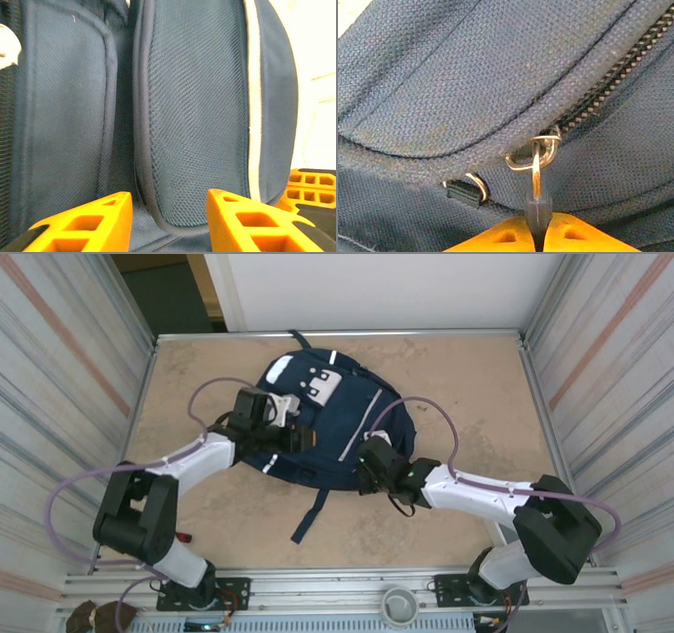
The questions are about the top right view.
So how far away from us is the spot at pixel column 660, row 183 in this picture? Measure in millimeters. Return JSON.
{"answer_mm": 100}

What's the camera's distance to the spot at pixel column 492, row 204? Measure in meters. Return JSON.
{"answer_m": 0.112}

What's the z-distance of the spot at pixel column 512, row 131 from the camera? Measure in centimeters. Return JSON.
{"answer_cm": 7.8}

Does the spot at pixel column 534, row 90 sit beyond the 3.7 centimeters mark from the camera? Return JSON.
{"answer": true}

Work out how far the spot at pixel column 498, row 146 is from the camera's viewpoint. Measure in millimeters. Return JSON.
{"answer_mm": 79}

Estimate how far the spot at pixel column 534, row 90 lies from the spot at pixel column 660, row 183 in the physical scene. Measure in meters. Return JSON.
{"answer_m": 0.049}

